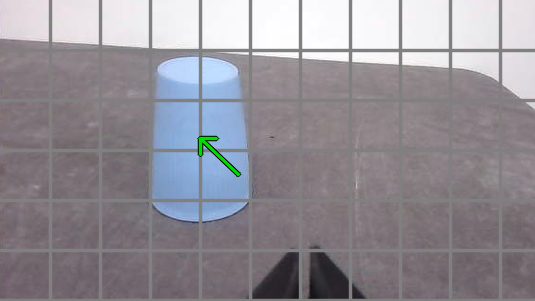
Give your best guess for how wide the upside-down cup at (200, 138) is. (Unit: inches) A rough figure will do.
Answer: 3
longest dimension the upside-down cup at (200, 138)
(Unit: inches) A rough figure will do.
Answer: 5
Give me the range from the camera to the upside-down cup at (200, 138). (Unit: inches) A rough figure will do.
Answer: 12
